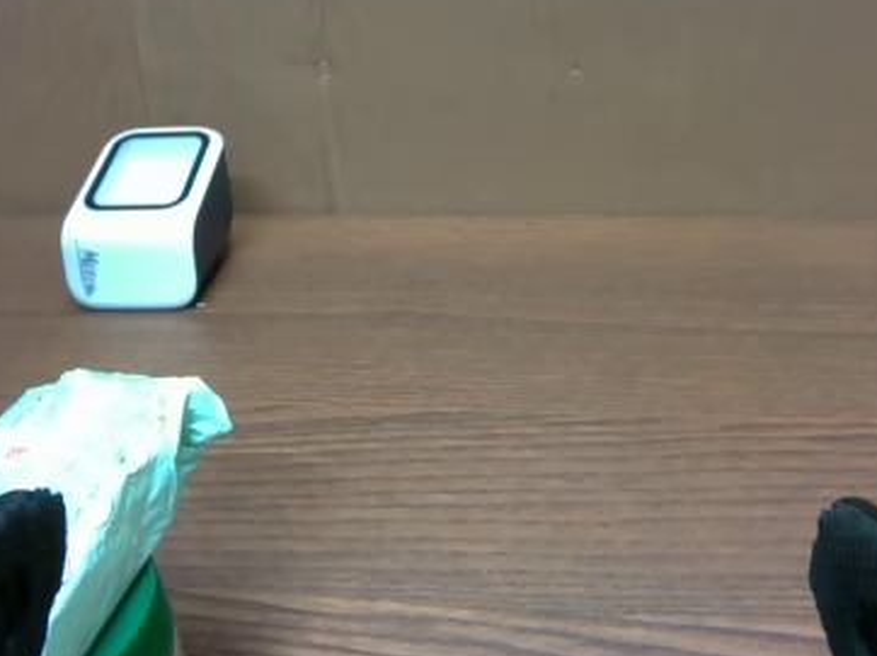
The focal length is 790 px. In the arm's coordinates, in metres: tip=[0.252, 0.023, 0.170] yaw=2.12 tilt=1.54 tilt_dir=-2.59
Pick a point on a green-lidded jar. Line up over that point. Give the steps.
Green-lidded jar: pixel (127, 635)
Going straight down, the gripper lands: below the image
Error right in the image ≈ -0.086 m
Error up in the image ≈ 0.065 m
Image right, in the arm's axes = (cos(yaw), sin(yaw)) = (cos(2.12), sin(2.12)) = (-0.522, 0.853)
Image up, in the arm's axes = (-sin(yaw), cos(yaw)) = (-0.853, -0.522)
Move = error right × image right + error up × image up = -0.086 × (-0.522, 0.853) + 0.065 × (-0.853, -0.522) = (-0.011, -0.107) m
New position = tip + move = (0.252, 0.023) + (-0.011, -0.107) = (0.241, -0.084) m
Distance to move = √((-0.011)² + (-0.107)²) = 0.108 m
Lined up before the move (within 0.02 m)? 0.108 ≥ 0.02, so no
